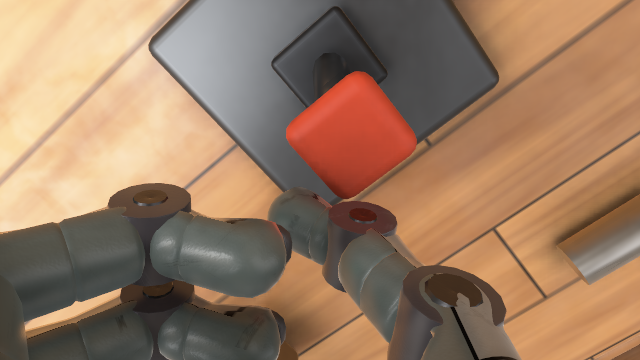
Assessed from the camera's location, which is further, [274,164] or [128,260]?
[274,164]

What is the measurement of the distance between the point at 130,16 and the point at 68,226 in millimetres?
233

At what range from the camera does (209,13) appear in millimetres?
243

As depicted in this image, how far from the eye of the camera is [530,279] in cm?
35.5

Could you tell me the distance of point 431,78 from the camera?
0.261 meters

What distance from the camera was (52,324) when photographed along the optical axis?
87 millimetres

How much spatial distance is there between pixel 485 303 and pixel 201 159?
0.256m

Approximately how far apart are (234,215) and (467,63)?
0.195 m

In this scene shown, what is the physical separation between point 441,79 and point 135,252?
0.226 meters

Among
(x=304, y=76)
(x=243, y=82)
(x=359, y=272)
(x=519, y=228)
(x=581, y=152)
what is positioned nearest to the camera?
(x=359, y=272)

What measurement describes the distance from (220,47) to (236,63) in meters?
0.013

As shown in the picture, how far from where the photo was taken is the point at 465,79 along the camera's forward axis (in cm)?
26.2

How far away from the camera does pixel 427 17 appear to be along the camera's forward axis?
247 mm

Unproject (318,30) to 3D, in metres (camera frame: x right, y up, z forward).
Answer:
(-0.001, 0.081, 0.230)

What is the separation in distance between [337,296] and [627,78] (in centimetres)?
26.7

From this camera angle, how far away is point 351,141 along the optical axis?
0.387 ft

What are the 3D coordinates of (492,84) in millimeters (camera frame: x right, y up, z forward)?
(108, 60, 265)

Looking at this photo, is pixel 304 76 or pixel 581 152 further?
pixel 581 152

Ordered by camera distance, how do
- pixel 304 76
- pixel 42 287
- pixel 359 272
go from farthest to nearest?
pixel 304 76 > pixel 359 272 > pixel 42 287

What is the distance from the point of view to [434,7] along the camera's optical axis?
24.5 centimetres

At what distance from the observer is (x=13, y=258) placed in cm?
6.8

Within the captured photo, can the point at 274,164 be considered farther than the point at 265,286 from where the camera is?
Yes

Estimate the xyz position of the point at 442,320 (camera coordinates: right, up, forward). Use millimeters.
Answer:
(22, -25, 76)
